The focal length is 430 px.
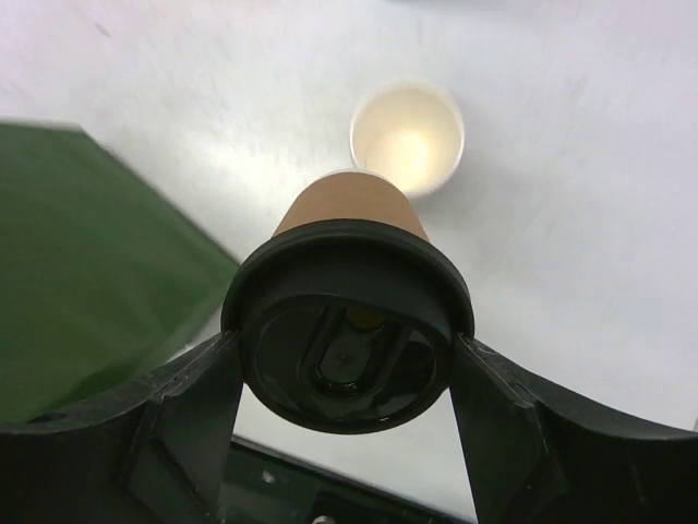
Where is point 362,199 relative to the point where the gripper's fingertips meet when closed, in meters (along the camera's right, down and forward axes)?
(0.009, -0.043, 0.020)

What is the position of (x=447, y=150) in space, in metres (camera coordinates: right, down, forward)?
(0.082, -0.090, 0.348)

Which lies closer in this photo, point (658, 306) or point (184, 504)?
point (184, 504)

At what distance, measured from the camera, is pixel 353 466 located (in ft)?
1.47

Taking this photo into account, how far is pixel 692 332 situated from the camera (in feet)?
1.43

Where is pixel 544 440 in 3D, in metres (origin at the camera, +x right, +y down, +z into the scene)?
(0.033, 0.030, 0.070)

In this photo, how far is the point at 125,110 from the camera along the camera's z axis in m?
0.44

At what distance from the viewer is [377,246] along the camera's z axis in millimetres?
132

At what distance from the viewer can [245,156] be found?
0.44 metres

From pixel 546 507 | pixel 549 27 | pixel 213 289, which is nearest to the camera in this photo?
pixel 546 507

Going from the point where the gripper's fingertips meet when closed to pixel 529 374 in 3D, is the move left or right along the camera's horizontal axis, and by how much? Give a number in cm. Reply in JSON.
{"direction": "right", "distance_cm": 4.3}

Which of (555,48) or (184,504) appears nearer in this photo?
(184,504)

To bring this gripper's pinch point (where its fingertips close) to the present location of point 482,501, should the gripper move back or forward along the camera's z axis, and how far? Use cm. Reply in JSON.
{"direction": "back", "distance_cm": 5.1}

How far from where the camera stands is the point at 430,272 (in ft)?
0.45

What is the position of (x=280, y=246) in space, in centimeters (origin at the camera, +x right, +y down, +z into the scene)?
(-2.0, -0.4, 13.2)

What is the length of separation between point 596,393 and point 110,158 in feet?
1.81

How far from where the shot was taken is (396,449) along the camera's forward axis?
445 millimetres

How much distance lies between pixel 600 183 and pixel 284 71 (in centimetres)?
34.3

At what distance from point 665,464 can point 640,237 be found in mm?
475

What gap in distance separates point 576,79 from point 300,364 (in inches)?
17.32

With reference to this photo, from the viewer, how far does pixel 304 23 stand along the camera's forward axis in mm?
436

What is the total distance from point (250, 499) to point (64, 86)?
1.552ft

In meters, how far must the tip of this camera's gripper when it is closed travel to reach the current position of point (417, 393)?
0.04

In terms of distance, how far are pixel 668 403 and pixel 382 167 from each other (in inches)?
15.06

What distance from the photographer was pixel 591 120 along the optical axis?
433 mm

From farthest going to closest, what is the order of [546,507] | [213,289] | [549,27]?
[549,27], [213,289], [546,507]

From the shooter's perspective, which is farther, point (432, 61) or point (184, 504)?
point (432, 61)
